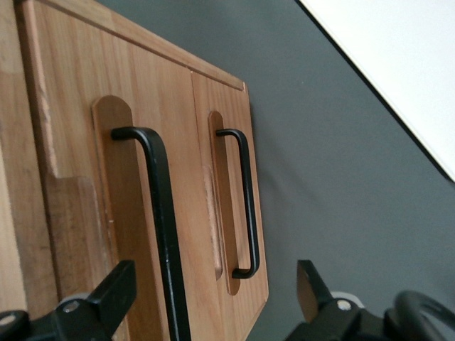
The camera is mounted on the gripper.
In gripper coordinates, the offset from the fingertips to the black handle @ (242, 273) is 2 cm to the right, 8 cm down and 14 cm forward.
